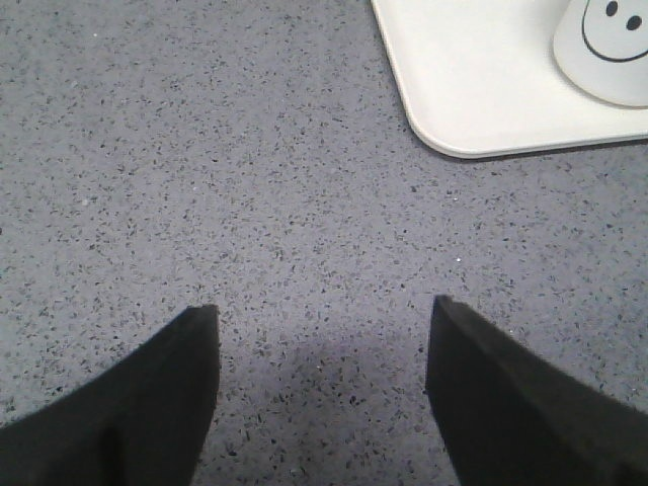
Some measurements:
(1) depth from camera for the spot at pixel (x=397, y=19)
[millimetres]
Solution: 349mm.
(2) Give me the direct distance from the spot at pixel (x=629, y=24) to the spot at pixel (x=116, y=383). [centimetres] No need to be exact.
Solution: 31cm.
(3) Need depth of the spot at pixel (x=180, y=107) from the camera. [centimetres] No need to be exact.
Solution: 30cm.
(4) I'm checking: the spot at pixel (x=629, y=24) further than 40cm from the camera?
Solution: No.
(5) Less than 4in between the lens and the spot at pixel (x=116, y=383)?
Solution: Yes.
